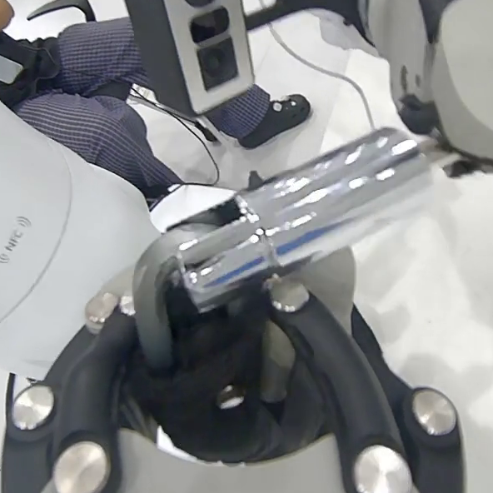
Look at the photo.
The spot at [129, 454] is 29.6 cm above the work surface.
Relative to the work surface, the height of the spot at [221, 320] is 27.7 cm.
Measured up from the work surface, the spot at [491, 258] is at 0.0 cm.
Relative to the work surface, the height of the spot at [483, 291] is 0.0 cm.
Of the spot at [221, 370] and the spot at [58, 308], the spot at [221, 370] is higher.
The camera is 35.1 cm above the work surface.
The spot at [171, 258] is 28.7 cm above the work surface.
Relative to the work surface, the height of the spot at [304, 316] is 27.8 cm.
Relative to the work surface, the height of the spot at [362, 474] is 28.4 cm.
